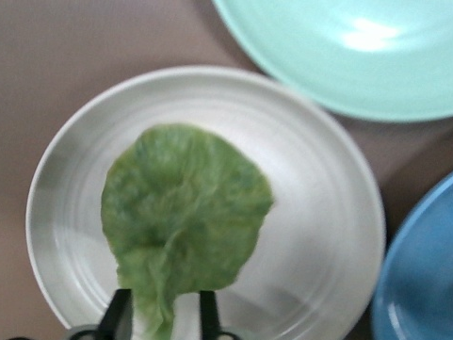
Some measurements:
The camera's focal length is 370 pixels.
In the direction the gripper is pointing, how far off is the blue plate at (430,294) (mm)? ~47 millimetres
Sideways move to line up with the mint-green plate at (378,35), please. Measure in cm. 10.2 centimetres to the right
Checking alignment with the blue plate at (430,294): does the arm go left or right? Right
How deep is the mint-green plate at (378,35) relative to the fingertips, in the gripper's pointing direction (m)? ~0.021 metres
